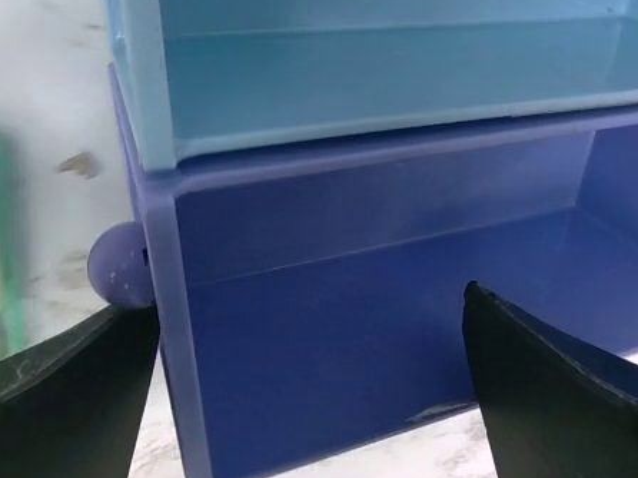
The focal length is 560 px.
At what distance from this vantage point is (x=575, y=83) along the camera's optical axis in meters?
0.109

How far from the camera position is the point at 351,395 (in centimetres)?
13.5

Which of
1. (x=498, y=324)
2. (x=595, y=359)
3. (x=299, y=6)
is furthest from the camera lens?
(x=299, y=6)

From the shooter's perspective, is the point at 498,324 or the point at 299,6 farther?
the point at 299,6

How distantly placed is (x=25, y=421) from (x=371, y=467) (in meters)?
0.201

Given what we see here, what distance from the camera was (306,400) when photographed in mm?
133

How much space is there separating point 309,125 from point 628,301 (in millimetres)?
127

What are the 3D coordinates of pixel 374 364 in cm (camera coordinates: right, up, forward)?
(1.4, -3.2, 14.3)

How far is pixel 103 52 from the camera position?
13.5cm

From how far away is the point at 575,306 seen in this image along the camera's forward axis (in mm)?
162

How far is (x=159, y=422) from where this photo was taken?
197 mm

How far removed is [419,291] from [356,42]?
75 mm

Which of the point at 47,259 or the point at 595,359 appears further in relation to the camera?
the point at 47,259

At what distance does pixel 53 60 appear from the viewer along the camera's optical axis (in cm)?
13.1

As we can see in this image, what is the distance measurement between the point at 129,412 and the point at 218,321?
0.037m

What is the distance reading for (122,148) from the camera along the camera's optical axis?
0.146 metres

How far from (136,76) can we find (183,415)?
0.192ft

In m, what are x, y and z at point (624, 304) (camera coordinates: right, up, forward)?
(0.089, -0.019, 0.163)

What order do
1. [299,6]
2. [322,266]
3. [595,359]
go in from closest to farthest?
[595,359] < [299,6] < [322,266]

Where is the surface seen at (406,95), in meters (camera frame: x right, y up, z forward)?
(0.016, 0.026, 0.100)

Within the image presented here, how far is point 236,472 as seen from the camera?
116 mm

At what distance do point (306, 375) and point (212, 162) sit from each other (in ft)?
0.246

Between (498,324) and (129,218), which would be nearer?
(498,324)
